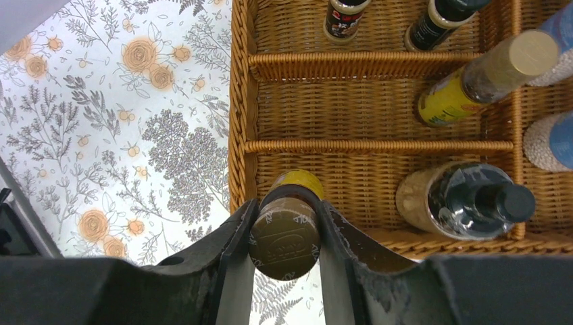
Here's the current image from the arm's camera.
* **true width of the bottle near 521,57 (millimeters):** 34
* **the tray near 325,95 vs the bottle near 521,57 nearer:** bottle
